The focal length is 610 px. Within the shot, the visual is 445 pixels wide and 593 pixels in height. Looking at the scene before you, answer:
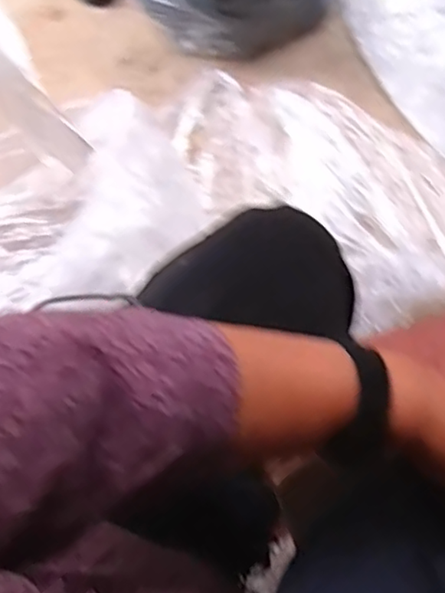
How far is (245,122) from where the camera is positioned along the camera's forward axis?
108.7 centimetres

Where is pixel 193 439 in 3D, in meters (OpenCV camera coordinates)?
(-0.012, 0.067, 0.293)

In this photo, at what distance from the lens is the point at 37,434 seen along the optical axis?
0.250 metres

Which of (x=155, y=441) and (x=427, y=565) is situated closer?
(x=155, y=441)

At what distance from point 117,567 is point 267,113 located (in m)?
0.838

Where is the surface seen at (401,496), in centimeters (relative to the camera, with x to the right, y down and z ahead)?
(12.3, 13.6, 40.9)

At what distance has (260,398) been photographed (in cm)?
31.2

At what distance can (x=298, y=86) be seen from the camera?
1109 millimetres

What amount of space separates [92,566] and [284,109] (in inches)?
32.84

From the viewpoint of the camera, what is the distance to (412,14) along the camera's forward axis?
46.63 inches

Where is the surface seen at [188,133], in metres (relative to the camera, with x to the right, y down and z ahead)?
(-0.056, -0.283, 1.073)

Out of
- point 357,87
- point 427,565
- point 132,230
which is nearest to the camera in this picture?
point 427,565

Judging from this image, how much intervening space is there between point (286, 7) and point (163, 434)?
1013 mm

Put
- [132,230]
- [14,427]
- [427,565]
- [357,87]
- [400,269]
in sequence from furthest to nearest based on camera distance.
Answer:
[357,87]
[400,269]
[132,230]
[427,565]
[14,427]

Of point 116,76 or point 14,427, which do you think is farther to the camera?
point 116,76

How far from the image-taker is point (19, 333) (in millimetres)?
271

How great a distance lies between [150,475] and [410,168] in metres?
0.865

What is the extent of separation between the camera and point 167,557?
0.392 meters

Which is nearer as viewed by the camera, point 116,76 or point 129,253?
point 129,253

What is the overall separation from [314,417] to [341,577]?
0.148m

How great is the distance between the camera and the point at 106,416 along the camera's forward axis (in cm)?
28.0

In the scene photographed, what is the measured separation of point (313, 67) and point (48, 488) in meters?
1.052

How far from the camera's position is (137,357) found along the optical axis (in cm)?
28.7
